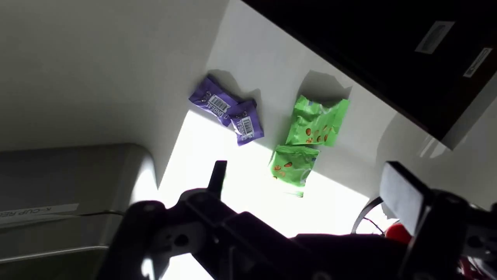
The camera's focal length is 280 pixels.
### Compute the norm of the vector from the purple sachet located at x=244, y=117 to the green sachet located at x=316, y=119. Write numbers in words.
One hundred eighteen millimetres.

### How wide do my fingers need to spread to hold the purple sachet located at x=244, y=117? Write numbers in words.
Forty-one millimetres.

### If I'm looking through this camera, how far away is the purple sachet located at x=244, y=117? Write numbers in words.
Four hundred thirty-seven millimetres.

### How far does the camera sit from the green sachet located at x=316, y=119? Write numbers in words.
Four hundred fifty-eight millimetres.

